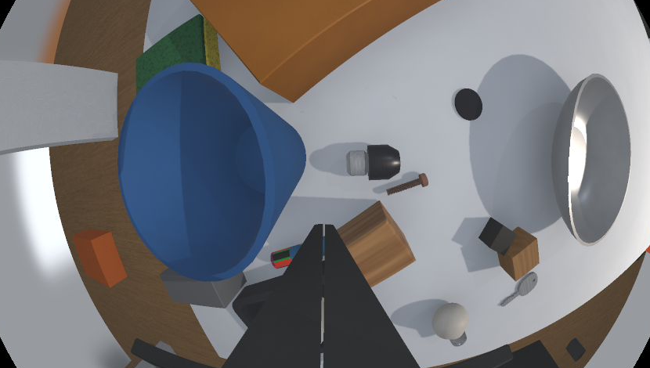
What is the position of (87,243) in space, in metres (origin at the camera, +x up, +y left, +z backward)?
(-0.533, 2.129, -1.132)

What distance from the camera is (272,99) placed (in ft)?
0.510

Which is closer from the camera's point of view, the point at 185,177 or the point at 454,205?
the point at 185,177

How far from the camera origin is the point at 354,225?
0.483ft

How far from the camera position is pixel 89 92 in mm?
824

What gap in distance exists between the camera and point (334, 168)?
0.522ft

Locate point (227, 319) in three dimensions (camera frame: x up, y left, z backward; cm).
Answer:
(-15.5, 11.2, -20.8)

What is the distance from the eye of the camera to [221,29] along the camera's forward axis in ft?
0.301

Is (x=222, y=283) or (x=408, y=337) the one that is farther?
(x=408, y=337)

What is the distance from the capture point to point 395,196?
6.16 inches

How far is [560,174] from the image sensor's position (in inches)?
3.82

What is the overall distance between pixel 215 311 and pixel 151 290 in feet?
6.506

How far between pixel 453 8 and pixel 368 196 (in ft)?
0.564

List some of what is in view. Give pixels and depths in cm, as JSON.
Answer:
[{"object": "bolt", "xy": [409, 184], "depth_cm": 14.7}, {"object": "cup", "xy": [205, 171], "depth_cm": 13.3}, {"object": "bulb", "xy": [451, 323], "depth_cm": 13.8}, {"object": "cube", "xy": [497, 236], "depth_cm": 13.1}, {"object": "block", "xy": [377, 243], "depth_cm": 12.0}, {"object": "coin", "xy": [468, 104], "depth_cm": 13.4}]

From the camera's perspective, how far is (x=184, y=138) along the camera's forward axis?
109mm

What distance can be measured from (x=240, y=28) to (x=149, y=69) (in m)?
0.123

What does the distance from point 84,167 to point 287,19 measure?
266.5 cm

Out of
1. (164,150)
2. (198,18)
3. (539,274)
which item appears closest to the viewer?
(164,150)
